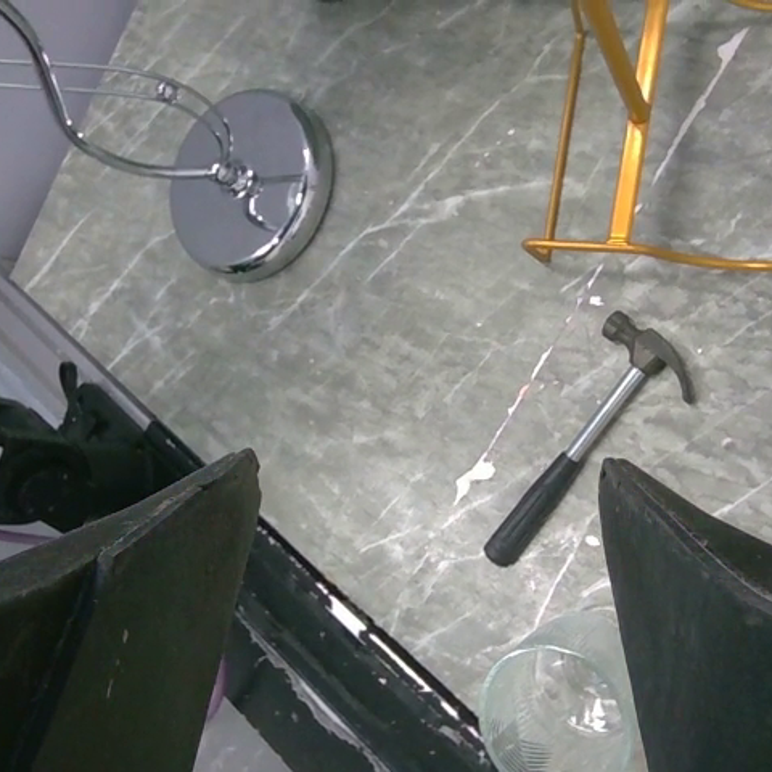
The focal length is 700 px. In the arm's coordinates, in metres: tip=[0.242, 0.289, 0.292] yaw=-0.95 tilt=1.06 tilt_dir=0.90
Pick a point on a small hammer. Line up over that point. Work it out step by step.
Small hammer: pixel (653, 357)
Where the gripper would land: (663, 470)
Gap right in the picture ≈ 0.000 m
Gap up in the picture ≈ 0.063 m
Picture right, in the arm's axes = (cos(yaw), sin(yaw)) = (cos(-0.95), sin(-0.95)) = (0.582, -0.813)
Picture up, in the arm's axes = (-sin(yaw), cos(yaw)) = (0.813, 0.582)
Move = gap right * picture right + gap up * picture up = 0.000 * (0.582, -0.813) + 0.063 * (0.813, 0.582) = (0.051, 0.037) m
New position = tip + move = (0.242, 0.289) + (0.051, 0.037) = (0.293, 0.326) m
Length of the move = sqrt(0.051^2 + 0.037^2) = 0.063 m
Lined up already (within 0.02 m)? 0.063 >= 0.02, so no
